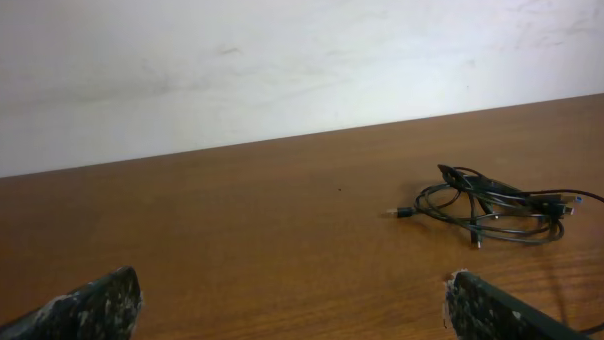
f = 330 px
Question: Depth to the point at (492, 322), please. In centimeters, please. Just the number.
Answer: 7.7

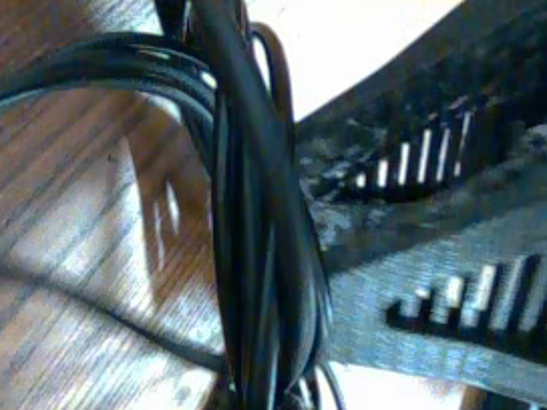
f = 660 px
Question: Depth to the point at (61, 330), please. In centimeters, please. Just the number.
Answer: 14.4

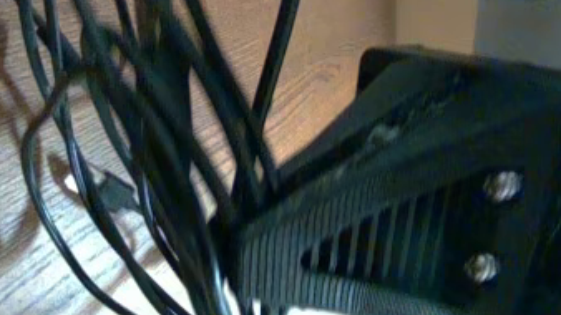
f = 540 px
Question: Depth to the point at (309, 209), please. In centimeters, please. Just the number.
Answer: 11.6

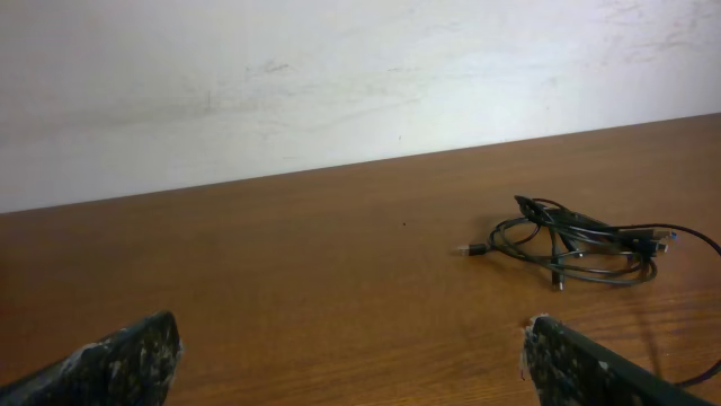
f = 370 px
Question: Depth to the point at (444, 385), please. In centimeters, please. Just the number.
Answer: 26.3

